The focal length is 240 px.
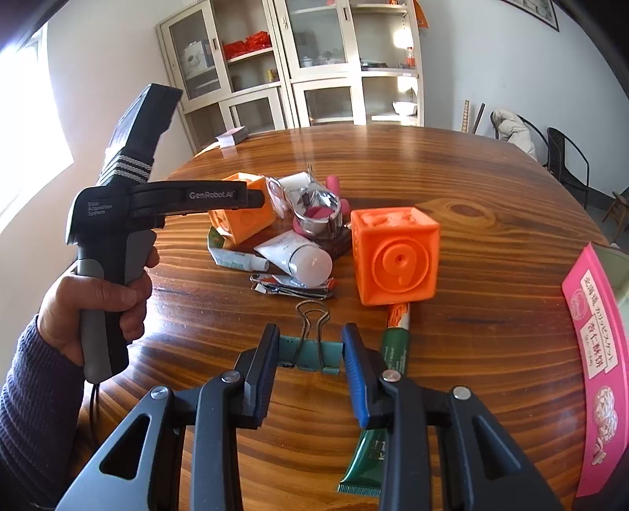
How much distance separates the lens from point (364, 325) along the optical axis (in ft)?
0.552

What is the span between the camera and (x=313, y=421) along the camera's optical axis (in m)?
0.125

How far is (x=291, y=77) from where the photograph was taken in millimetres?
1146

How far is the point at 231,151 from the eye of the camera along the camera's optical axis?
1.870 ft

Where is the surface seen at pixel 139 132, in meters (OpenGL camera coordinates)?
(-0.104, 0.084, -0.103)

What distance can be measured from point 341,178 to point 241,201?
0.214m

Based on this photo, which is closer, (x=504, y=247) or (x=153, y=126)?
(x=153, y=126)

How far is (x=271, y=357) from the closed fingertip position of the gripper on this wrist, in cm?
4.2

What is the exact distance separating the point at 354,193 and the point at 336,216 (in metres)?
0.124

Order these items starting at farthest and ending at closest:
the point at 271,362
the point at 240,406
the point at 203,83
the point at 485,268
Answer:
the point at 203,83, the point at 485,268, the point at 271,362, the point at 240,406

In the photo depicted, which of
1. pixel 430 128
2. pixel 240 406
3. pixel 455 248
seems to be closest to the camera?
pixel 240 406

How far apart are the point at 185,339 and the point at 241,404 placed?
143mm

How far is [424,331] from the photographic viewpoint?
0.509ft

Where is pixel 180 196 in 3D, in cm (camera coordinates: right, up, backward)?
(-7.7, 4.3, -12.5)

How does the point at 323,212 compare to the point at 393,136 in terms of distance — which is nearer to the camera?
the point at 323,212

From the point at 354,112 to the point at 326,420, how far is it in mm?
1593

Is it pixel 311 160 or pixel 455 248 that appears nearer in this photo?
pixel 455 248

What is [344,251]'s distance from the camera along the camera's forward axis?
8.70 inches

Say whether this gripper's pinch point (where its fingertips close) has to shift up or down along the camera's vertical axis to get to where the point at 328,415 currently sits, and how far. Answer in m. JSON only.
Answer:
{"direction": "down", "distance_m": 0.052}

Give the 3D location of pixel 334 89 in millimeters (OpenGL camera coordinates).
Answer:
(159, 1119, -1199)

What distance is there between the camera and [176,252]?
27.3 centimetres

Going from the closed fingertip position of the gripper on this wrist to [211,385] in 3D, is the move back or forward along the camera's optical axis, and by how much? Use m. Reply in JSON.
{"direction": "back", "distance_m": 0.062}

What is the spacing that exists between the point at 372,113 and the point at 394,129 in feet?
3.681

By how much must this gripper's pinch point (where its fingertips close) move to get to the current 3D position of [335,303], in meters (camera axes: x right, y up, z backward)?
(0.019, 0.010, -0.057)

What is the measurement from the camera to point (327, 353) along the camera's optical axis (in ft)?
0.352

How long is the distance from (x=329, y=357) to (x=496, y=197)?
1.102 ft

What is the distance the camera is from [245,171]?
1.393ft
